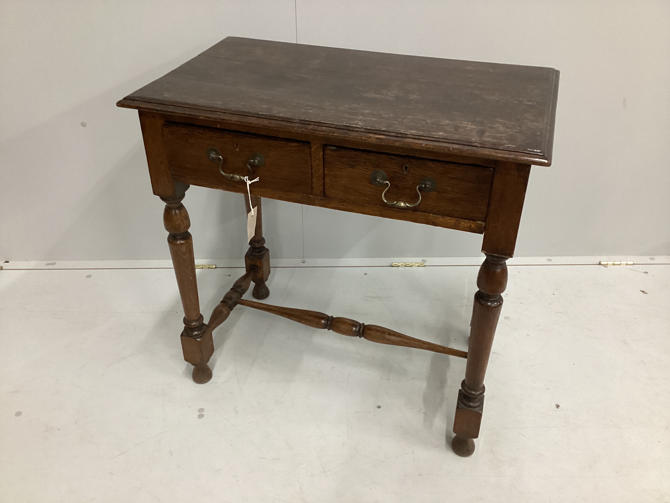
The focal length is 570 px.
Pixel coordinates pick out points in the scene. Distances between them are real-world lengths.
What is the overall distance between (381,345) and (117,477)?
1.02 metres

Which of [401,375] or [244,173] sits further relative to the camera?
[401,375]

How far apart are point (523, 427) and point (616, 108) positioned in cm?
132

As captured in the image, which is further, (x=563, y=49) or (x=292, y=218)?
(x=292, y=218)

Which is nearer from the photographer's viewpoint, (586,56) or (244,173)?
(244,173)

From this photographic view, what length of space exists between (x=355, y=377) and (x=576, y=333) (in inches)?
35.9

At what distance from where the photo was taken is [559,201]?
2.50 m

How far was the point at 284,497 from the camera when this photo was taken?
1.65 metres

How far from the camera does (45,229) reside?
2.57 meters

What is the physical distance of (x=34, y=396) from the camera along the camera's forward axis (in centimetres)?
196

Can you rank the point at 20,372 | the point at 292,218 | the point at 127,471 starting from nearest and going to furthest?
1. the point at 127,471
2. the point at 20,372
3. the point at 292,218

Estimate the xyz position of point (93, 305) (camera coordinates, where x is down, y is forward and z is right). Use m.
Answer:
(0.23, 2.38, -1.02)

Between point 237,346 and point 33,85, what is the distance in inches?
51.6

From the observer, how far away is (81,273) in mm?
2586

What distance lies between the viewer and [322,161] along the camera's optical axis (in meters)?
1.47

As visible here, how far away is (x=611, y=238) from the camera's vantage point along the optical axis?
261 centimetres

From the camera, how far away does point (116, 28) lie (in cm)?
213

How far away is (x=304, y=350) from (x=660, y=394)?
1.27 metres

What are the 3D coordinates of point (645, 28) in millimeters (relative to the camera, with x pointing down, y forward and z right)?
(-836, 2121, 1163)

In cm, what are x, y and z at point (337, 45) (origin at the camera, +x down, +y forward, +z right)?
(-79, 216, 1)

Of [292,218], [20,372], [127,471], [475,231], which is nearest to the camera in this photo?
[475,231]

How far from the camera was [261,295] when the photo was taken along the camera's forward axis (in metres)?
2.42

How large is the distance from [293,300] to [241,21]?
44.3 inches
